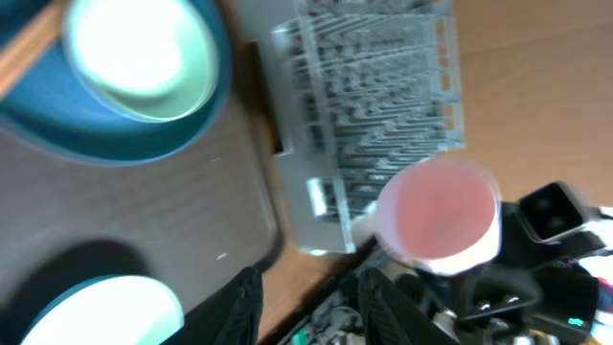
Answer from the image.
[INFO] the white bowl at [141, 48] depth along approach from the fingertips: 24.6 cm
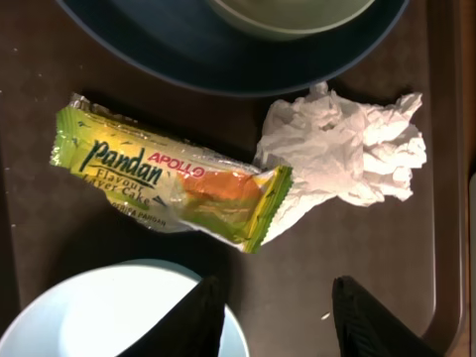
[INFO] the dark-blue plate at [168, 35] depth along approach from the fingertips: 13.8 cm
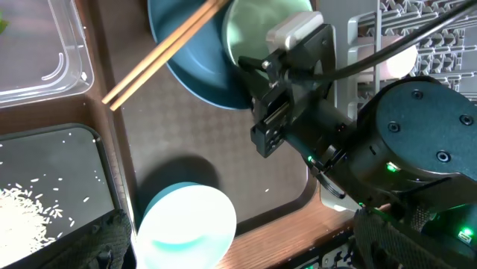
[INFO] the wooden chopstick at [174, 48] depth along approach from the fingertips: 17.5 cm
